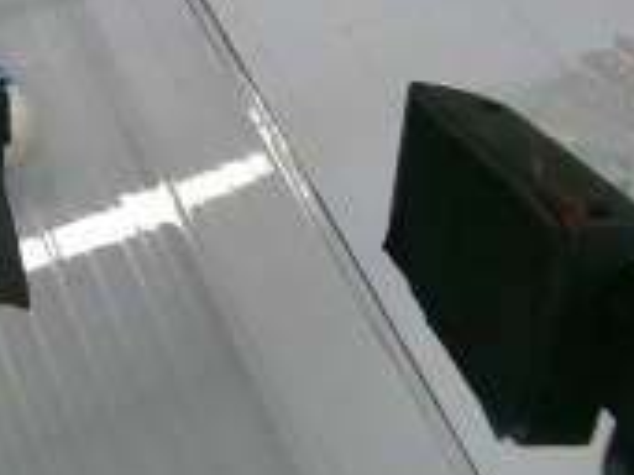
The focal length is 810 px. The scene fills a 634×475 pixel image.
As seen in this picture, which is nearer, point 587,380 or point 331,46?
point 587,380

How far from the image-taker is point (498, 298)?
9.5cm

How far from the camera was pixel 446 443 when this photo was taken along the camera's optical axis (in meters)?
0.223

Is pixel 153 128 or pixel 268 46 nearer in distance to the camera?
pixel 153 128

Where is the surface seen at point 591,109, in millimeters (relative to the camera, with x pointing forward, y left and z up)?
(265, -82, 40)

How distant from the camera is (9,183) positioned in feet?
0.720

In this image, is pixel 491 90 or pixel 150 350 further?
pixel 491 90

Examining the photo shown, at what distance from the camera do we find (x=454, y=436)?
22.2cm

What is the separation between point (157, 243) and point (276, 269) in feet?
0.112

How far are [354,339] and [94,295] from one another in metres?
0.072

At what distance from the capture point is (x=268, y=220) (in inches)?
9.30

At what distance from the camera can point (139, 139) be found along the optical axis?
235 mm

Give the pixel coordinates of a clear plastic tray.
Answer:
(153, 365)

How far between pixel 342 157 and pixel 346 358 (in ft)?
0.204

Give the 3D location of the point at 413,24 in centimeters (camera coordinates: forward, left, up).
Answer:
(27.7, -3.1, 7.2)

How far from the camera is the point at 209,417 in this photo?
8.27 inches

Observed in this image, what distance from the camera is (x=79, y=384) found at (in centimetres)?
20.4

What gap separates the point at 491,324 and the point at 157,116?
0.165 metres
